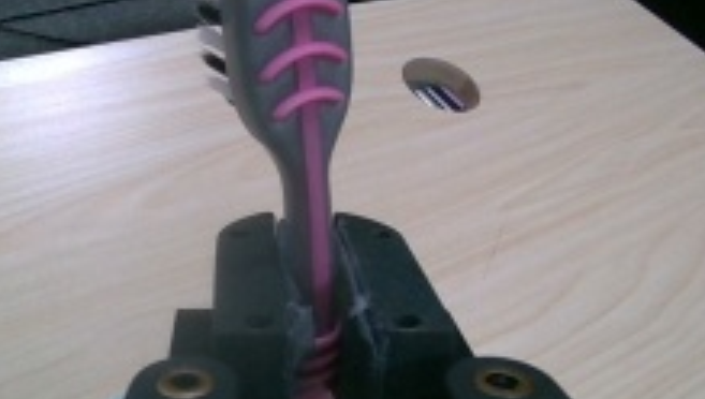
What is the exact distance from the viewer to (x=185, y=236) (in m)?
0.295

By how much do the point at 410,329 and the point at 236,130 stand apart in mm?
283

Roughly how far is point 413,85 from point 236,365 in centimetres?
36.7

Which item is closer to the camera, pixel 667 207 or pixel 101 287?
pixel 101 287

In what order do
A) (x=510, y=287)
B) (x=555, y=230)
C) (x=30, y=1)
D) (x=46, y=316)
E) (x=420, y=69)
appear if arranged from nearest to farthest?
(x=46, y=316), (x=510, y=287), (x=555, y=230), (x=420, y=69), (x=30, y=1)

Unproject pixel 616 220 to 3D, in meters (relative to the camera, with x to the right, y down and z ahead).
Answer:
(0.138, 0.012, 0.399)

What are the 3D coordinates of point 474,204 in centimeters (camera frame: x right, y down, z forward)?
(6.0, 0.3, 37.1)

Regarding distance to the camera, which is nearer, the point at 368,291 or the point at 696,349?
the point at 368,291

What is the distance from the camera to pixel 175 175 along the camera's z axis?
31.6 cm

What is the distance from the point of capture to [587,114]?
46.3 centimetres

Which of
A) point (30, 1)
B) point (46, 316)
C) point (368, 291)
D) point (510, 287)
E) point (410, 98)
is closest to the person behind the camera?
point (368, 291)

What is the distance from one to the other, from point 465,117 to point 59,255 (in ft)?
0.809

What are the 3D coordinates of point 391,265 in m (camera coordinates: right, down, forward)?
(0.005, 0.009, 0.094)

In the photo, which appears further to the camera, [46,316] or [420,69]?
[420,69]

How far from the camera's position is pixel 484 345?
1.017 feet

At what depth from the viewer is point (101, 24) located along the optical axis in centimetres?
137.9

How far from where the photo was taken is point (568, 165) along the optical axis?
42.0cm

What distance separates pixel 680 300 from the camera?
371 millimetres

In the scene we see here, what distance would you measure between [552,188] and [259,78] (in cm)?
33.3

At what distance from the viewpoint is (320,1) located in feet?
0.291

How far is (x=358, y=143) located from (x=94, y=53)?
0.483 ft

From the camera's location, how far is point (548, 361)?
315 mm

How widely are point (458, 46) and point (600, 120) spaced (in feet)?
0.322
